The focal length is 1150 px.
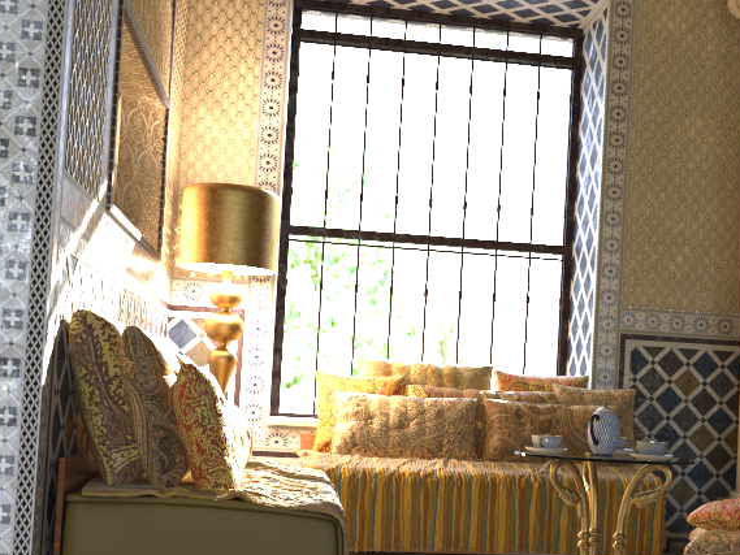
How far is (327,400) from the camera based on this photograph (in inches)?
370

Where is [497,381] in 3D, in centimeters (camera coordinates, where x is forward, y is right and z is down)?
(991, 110, 90)

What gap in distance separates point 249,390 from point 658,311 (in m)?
3.68

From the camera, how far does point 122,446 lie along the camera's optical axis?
544 cm

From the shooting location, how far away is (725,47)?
1045 centimetres

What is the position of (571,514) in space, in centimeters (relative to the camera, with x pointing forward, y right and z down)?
(859, 153, 181)

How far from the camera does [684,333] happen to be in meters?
10.2

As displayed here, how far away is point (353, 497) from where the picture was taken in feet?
27.9

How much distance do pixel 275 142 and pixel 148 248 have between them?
89.4 inches

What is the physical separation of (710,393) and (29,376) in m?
6.95

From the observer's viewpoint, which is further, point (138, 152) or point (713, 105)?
point (713, 105)

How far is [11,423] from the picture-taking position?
481 cm

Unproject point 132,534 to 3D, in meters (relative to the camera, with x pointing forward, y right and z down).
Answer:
(5.16, -1.05, 1.14)

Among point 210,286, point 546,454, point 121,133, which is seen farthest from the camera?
point 210,286

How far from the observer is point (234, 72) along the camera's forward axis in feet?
33.2

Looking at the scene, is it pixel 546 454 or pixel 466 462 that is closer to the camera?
pixel 546 454

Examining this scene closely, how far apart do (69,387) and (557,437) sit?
9.11ft

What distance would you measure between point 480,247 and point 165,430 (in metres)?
6.07

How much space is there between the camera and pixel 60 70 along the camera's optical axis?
4.95 m

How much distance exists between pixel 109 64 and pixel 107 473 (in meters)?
2.21

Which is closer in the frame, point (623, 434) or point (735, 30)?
point (623, 434)

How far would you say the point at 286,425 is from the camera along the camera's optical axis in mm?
9832

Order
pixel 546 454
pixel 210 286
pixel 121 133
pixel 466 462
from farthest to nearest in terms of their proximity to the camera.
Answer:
1. pixel 210 286
2. pixel 466 462
3. pixel 121 133
4. pixel 546 454
